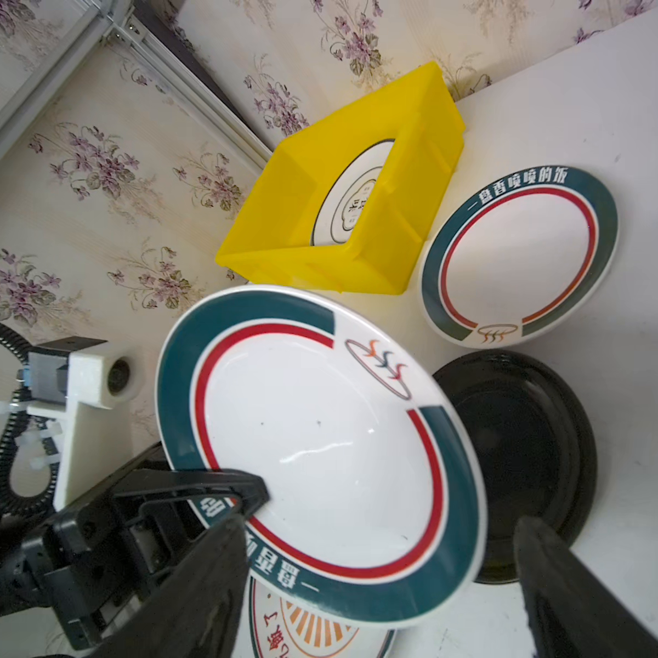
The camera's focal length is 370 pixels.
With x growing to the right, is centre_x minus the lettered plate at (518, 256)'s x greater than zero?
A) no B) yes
A
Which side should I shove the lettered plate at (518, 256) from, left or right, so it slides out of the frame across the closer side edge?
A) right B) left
B
